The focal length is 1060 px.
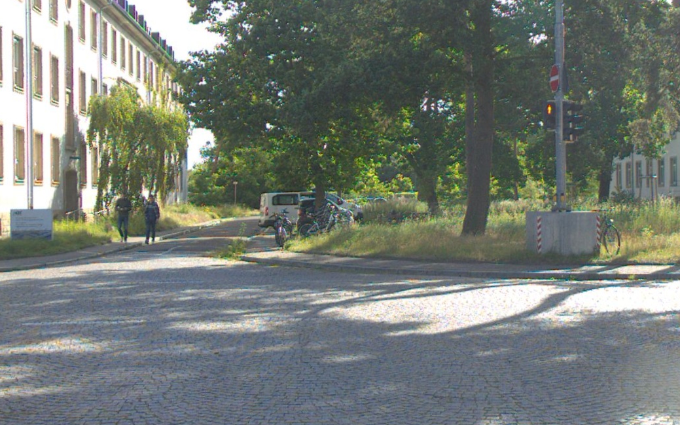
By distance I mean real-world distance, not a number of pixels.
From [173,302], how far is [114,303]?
0.85 m

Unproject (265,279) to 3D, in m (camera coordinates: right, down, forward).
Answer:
(-1.44, 1.23, 20.55)

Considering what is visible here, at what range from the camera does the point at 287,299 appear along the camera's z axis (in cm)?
1606

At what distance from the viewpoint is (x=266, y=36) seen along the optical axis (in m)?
41.3

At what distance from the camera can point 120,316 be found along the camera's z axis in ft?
46.3

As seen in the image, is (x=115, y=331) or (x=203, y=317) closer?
(x=115, y=331)

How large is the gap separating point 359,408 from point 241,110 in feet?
118

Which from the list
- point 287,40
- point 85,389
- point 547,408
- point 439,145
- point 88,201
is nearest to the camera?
point 547,408

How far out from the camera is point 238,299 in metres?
16.1

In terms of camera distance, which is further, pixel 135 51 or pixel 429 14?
pixel 135 51

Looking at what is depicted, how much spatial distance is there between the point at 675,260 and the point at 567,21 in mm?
6821

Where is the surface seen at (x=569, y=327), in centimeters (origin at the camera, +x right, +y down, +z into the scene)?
(267, 128, 1225)

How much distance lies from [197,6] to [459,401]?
36780 millimetres

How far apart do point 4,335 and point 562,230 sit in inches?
548

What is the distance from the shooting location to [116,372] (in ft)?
31.3

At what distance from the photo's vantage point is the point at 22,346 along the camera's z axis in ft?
37.7

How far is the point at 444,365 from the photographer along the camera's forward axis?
967 cm

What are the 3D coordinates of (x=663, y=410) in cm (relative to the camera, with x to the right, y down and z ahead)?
(231, 135, 748)

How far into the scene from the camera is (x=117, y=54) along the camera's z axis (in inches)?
2523

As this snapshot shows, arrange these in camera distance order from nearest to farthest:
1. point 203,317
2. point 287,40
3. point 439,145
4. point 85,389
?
1. point 85,389
2. point 203,317
3. point 287,40
4. point 439,145

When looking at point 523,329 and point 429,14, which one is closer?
point 523,329

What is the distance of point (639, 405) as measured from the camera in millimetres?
7770

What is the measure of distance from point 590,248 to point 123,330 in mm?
13387
